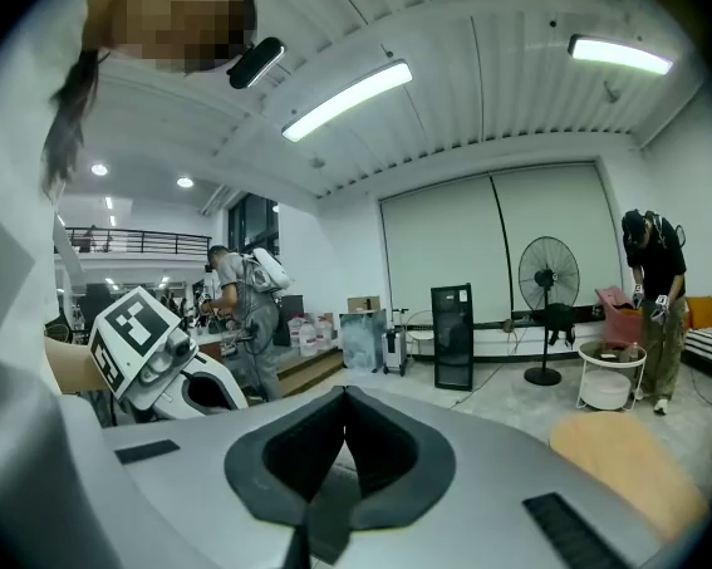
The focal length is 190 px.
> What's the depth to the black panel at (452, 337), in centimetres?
Roughly 175.4 centimetres.
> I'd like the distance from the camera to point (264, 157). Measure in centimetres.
209.1 centimetres, roughly.
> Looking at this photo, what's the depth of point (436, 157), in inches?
I'd say 96.8 inches.
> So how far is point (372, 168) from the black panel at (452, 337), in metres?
About 2.710 metres.
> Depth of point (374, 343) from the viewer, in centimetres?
It's 245.8 centimetres away.
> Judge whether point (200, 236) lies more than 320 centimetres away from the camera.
Yes.
